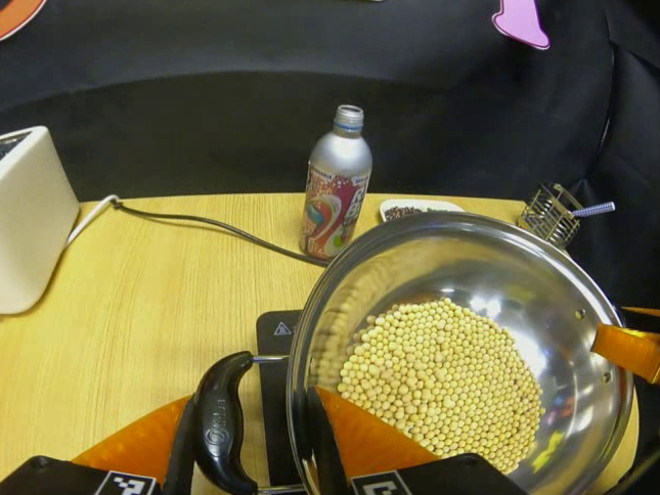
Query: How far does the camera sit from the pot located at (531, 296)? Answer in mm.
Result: About 248 mm.
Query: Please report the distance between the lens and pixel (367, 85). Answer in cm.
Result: About 49.9 cm.
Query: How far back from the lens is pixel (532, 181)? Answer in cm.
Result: About 78.0 cm.
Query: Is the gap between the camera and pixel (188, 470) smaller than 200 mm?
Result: Yes.
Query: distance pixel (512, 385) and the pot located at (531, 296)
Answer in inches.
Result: About 3.4 in.
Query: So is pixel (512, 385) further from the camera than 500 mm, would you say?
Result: No.
